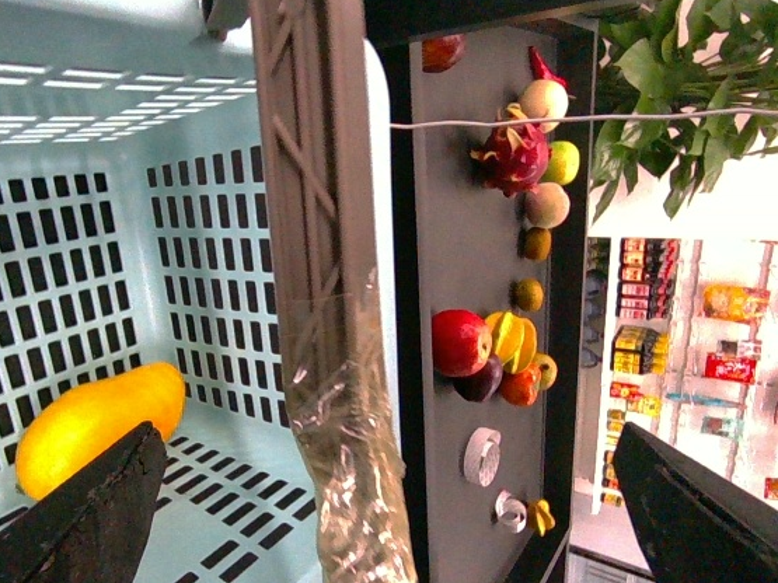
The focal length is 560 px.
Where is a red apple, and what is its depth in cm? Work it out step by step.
Pixel: (461, 334)
Edges: (461, 310), (461, 376)
Size in the image = 376 - 310 = 66 px
Actual size ≈ 9.6 cm
Distance from the camera = focal length * actual size / size in the image = 560 * 9.6 / 66 = 81.5 cm
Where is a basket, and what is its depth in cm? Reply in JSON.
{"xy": [74, 215], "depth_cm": 36.4}
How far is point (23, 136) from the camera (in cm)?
30.3
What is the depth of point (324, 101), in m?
0.081
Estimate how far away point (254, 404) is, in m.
0.400
